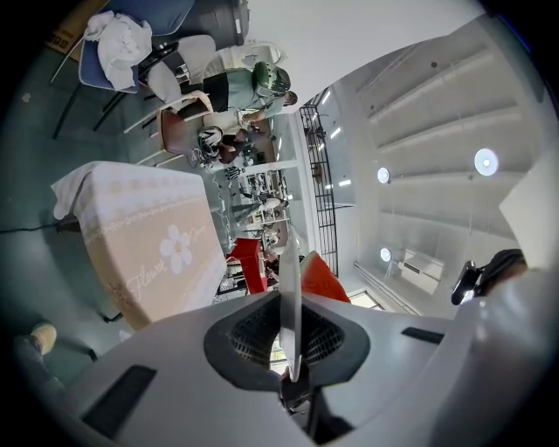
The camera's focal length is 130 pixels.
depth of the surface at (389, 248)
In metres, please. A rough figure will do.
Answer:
The depth is 4.77 metres.
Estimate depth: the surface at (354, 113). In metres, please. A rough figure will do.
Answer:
Estimated at 4.64 metres.
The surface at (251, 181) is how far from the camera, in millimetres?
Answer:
5503 millimetres or so.
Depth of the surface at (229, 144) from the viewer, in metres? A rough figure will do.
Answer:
Looks like 2.17 metres.
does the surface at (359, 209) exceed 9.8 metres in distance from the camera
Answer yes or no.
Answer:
No
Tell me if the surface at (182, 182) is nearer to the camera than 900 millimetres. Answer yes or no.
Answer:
Yes
